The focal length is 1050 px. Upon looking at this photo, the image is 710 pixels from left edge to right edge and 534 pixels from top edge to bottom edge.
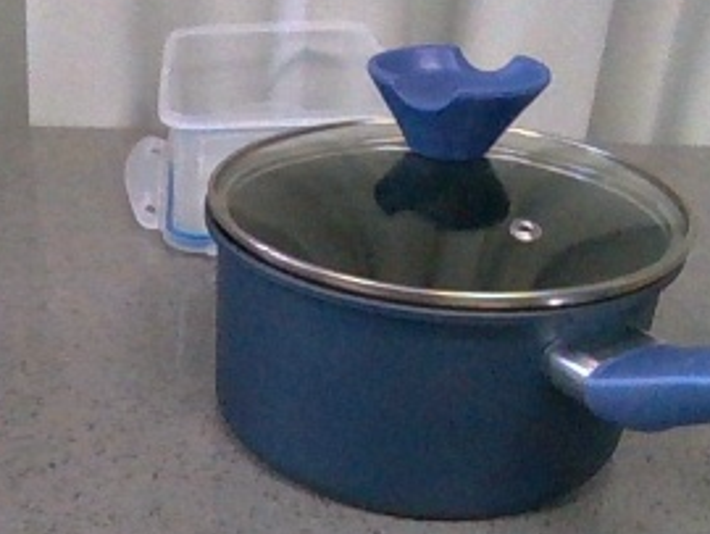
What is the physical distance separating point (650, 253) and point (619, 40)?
449mm

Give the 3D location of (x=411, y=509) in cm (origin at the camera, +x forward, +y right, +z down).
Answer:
(36.0, 1.9, 8.3)

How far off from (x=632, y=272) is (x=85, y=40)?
49.1cm

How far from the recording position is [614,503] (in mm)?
382

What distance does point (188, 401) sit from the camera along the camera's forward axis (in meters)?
0.42

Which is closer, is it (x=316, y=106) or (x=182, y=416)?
(x=182, y=416)

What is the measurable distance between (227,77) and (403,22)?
0.402 ft

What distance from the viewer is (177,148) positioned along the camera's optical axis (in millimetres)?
545

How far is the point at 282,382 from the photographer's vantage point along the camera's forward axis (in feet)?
1.18

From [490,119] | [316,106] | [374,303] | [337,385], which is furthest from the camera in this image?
[316,106]

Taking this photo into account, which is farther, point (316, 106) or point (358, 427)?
point (316, 106)

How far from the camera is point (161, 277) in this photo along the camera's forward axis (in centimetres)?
52.7

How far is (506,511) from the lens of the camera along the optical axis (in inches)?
14.42

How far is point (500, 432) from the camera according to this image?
0.34m

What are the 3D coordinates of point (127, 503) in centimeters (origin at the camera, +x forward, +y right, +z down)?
(35.6, -7.9, 8.3)

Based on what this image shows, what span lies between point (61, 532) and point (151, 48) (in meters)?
0.47

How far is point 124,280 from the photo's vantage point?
1.708ft

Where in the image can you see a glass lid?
[450, 248]
